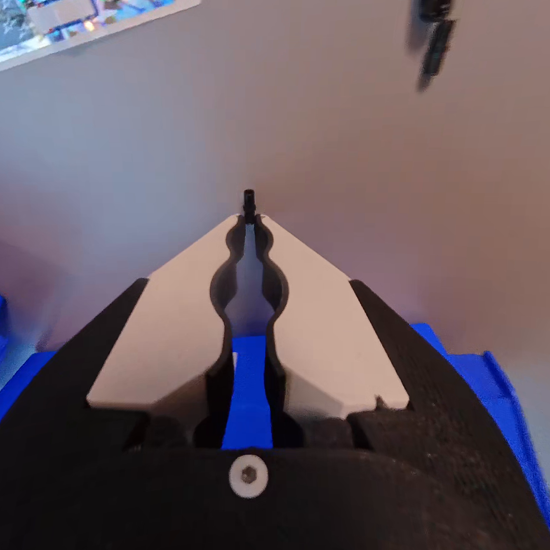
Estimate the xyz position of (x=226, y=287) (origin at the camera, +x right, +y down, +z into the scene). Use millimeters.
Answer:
(-15, 3, 103)

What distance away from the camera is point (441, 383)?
0.240 ft

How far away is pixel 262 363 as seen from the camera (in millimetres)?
195

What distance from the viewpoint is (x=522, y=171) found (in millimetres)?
144

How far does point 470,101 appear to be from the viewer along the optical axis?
12.5 centimetres

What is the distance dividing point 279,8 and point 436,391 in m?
0.121

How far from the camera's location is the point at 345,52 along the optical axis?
0.113 m

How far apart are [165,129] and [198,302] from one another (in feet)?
0.275

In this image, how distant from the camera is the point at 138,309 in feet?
0.276

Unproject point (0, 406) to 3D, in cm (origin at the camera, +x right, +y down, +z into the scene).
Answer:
(-16.4, 7.6, 19.3)

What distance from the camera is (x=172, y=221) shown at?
160mm

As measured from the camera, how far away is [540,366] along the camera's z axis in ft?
0.763

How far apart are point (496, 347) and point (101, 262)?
0.242m

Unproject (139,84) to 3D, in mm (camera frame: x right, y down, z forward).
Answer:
(-53, -74, 118)

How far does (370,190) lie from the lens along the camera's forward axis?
5.89 inches

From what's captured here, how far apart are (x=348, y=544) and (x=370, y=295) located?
0.188 feet
